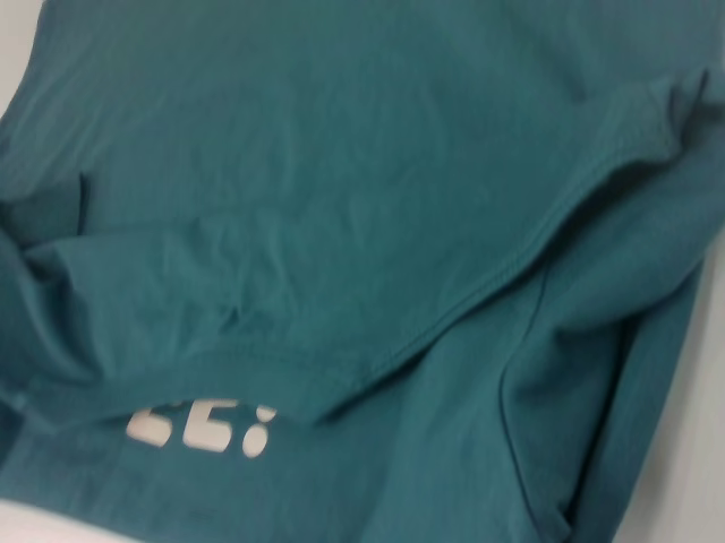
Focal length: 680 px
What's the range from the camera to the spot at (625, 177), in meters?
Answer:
0.266 meters
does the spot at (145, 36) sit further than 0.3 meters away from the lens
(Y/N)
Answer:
Y
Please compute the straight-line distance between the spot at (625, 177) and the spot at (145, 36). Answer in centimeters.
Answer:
38.6 centimeters
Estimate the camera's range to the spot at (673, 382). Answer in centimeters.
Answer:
23.4 centimeters
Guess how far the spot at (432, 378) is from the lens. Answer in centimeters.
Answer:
27.5 centimeters
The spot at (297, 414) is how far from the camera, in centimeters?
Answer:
30.4 centimeters
